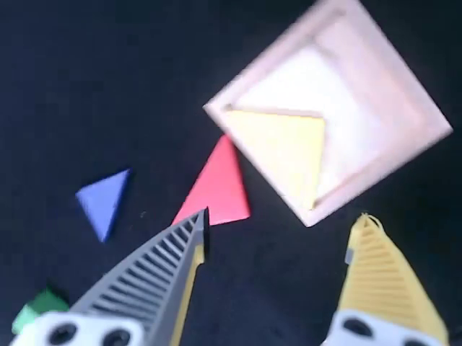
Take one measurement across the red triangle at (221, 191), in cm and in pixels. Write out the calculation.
Actual size ~ 4.7 cm
Edge pixels: (197, 178), (249, 207)
Apparent size = sqrt((249 - 197)**2 + (207 - 178)**2) = 60 px
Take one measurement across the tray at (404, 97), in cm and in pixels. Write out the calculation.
Actual size ~ 12.4 cm
Edge pixels: (253, 164), (399, 55)
Apparent size = sqrt((399 - 253)**2 + (164 - 55)**2) = 182 px
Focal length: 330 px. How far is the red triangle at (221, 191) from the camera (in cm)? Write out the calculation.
Depth = focal length * actual size / apparent size = 330 * 4.7 / 60 = 25.9 cm
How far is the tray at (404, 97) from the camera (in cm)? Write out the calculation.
Depth = focal length * actual size / apparent size = 330 * 12.4 / 182 = 22.5 cm
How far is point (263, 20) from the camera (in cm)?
22.9
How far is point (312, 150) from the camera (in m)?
0.239
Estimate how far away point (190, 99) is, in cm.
24.7
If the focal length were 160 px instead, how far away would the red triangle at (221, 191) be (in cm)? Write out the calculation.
Depth = focal length * actual size / apparent size = 160 * 4.7 / 60 = 12.5 cm
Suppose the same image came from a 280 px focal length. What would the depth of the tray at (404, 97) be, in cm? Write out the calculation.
Depth = focal length * actual size / apparent size = 280 * 12.4 / 182 = 19.1 cm
